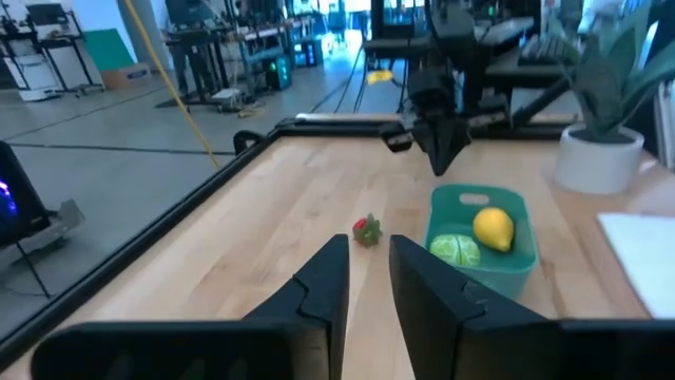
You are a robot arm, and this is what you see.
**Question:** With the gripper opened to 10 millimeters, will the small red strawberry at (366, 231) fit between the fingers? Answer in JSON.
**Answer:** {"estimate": false}

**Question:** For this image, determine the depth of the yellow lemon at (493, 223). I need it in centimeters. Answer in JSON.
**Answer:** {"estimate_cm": 38.5}

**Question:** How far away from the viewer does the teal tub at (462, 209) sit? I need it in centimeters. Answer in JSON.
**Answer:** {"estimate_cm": 43.9}

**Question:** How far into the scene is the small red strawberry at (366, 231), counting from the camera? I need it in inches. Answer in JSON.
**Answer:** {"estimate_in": 16.6}

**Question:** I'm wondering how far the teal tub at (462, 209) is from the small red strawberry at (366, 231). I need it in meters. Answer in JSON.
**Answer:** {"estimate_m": 0.129}

